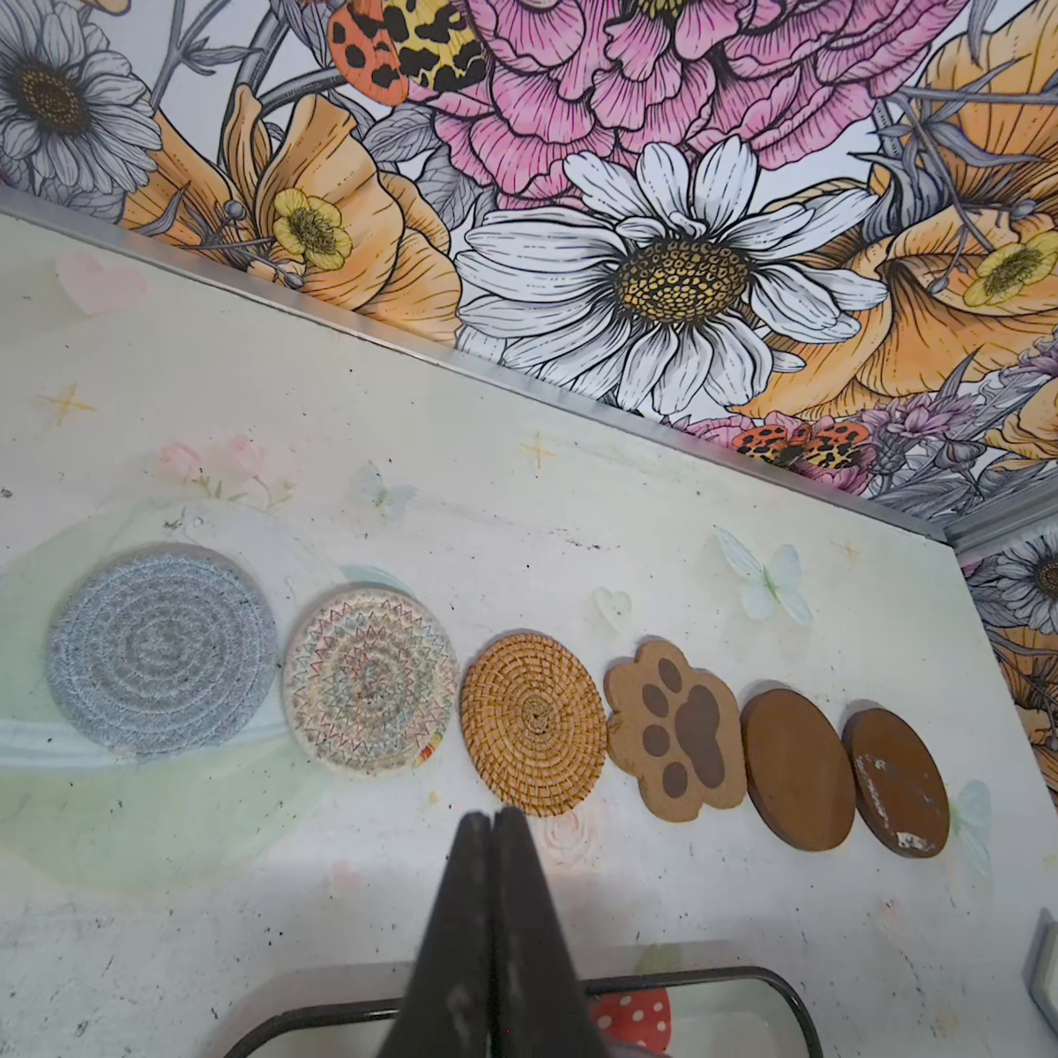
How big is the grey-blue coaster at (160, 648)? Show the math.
True span: about 10.7 cm
Opposite edges: (144, 548), (178, 751)
Span in pixels = sqrt((178 - 144)^2 + (751 - 548)^2) = 206 px
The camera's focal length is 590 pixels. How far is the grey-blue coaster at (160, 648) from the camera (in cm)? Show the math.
Depth = focal length * true span / span in pixels = 590 * 10.7 / 206 = 30.6 cm
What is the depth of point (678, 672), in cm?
45.5
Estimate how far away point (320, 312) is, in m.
0.486
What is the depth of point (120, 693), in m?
0.301
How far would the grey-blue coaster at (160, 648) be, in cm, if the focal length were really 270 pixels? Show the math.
Depth = focal length * true span / span in pixels = 270 * 10.7 / 206 = 14.0 cm
